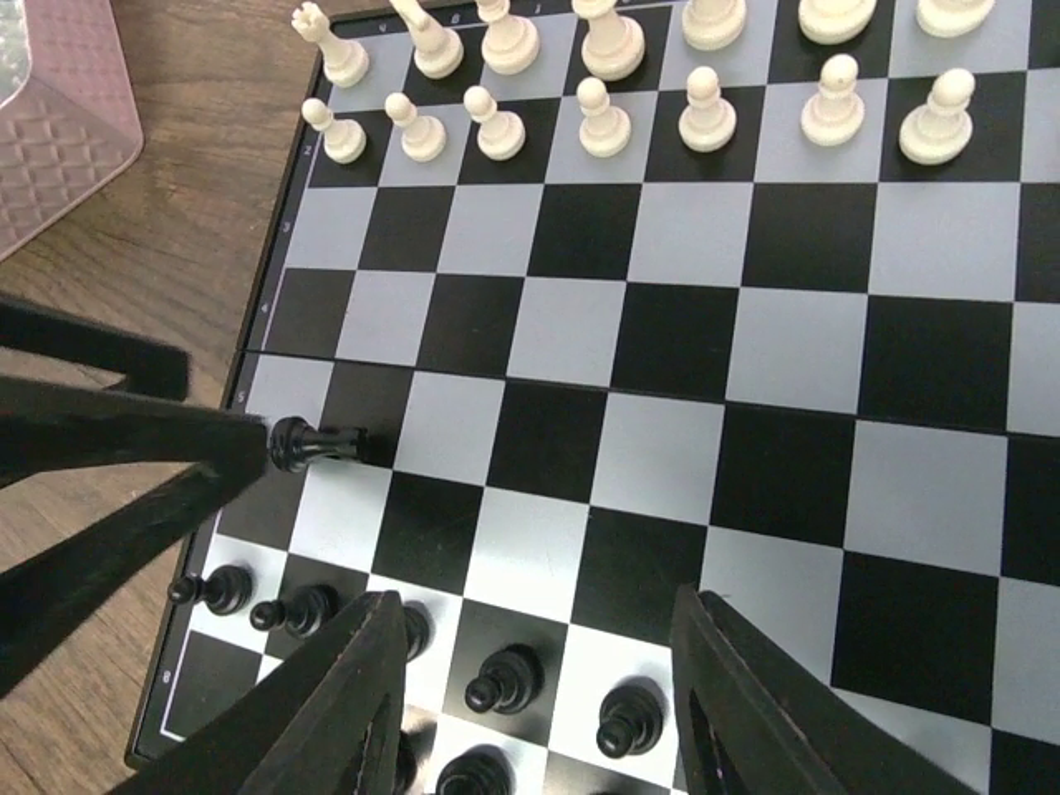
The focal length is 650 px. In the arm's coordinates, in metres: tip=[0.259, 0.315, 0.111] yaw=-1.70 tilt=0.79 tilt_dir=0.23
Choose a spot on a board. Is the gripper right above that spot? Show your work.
Board: at (752, 371)
Spot straight below the gripper: (637, 614)
Gap right in the picture ≈ 0.033 m
Gap up in the picture ≈ 0.061 m
Picture right, in the arm's axes = (cos(yaw), sin(yaw)) = (cos(-1.70), sin(-1.70)) = (-0.129, -0.992)
Picture up, in the arm's axes = (-sin(yaw), cos(yaw)) = (0.992, -0.129)
Move = gap right · picture right + gap up · picture up = 0.033 · (-0.129, -0.992) + 0.061 · (0.992, -0.129) = (0.056, -0.041) m
Target = tip + move = (0.259, 0.315) + (0.056, -0.041) = (0.315, 0.274) m
Distance to move = √(0.056² + (-0.041)²) = 0.069 m
Lined up (within 0.02 m)? 0.069 ≥ 0.02, so no
